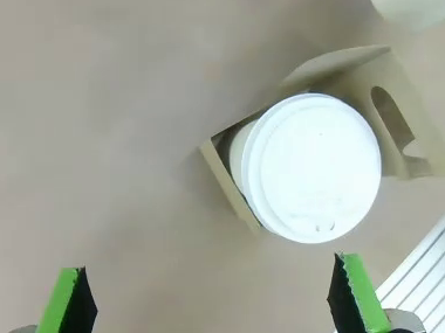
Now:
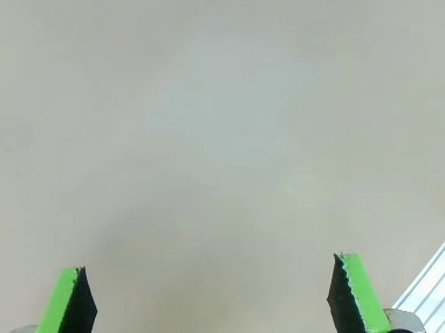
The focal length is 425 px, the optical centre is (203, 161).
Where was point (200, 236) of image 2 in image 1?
[146, 269]
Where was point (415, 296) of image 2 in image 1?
hidden
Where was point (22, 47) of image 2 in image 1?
[2, 88]
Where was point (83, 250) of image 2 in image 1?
[44, 272]
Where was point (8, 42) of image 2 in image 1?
out of view
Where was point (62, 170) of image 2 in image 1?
[30, 201]
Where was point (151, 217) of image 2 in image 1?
[104, 250]
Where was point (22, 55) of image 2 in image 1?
[2, 96]
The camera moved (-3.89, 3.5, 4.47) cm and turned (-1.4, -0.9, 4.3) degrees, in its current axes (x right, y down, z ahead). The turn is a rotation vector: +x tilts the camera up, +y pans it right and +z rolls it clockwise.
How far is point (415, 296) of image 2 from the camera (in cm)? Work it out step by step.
In image 1: hidden, so can't triangulate
Depth by eye ~ 52.1 cm
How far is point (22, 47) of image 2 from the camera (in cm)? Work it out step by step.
In image 1: (2, 88)
Lens distortion: too large to triangulate
Depth by eye ~ 35.0 cm
